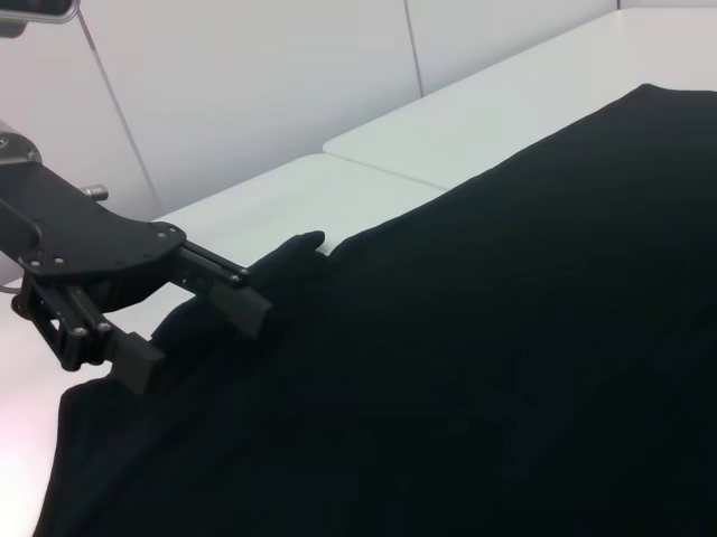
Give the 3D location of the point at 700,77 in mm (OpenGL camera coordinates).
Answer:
(362, 208, -741)

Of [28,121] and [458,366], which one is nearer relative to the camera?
[458,366]

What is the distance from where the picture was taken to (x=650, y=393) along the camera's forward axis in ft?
1.164

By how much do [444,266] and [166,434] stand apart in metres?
0.232

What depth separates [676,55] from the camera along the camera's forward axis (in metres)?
0.827

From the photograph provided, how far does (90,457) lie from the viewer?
1.355ft

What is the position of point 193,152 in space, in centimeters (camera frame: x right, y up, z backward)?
(-20.2, 13.8, -79.9)

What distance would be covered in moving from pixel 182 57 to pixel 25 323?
33.7 centimetres

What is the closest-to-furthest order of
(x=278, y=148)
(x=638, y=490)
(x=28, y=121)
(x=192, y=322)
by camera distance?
1. (x=638, y=490)
2. (x=192, y=322)
3. (x=28, y=121)
4. (x=278, y=148)

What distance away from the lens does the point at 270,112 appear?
2.752 ft

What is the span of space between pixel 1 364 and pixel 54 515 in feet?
0.724

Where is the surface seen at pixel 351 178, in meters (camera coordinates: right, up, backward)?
(-0.016, 0.100, -0.740)

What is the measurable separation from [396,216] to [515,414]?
0.965ft

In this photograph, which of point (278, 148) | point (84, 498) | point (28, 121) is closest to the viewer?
point (84, 498)

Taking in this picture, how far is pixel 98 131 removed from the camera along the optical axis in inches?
28.77

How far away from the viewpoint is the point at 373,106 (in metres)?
0.924

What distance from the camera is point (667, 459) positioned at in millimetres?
316

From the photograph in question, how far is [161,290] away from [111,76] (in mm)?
273

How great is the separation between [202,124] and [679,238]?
0.539 meters

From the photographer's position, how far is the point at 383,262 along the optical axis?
0.544 meters

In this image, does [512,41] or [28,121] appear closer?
[28,121]

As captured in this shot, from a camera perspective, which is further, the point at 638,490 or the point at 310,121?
the point at 310,121

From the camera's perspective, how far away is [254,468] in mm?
370
